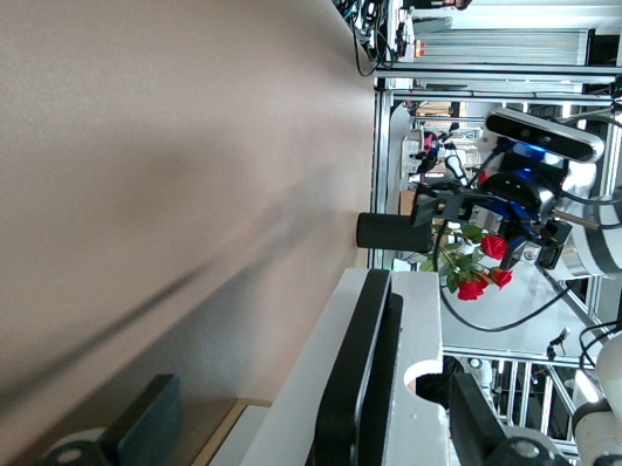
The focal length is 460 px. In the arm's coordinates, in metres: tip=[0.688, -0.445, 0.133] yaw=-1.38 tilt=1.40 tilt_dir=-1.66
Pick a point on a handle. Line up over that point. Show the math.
Handle: at (354, 395)
Spot straight below the gripper: (317, 382)
Error right in the image: about -0.003 m
Error up in the image: about 0.000 m
Image right, in the arm's axes = (cos(yaw), sin(yaw)) = (cos(-1.38), sin(-1.38)) = (0.190, -0.982)
Image up, in the arm's axes = (-sin(yaw), cos(yaw)) = (0.982, 0.190)
Move = error right * image right + error up * image up = -0.003 * (0.190, -0.982) + 0.000 * (0.982, 0.190) = (-0.001, 0.003) m
Goal = tip + move = (0.688, -0.445) + (-0.001, 0.003) = (0.687, -0.442) m
Length of the move = sqrt((-0.001)^2 + 0.003^2) = 0.003 m
Lined up already (within 0.02 m)? 0.003 < 0.02, so yes
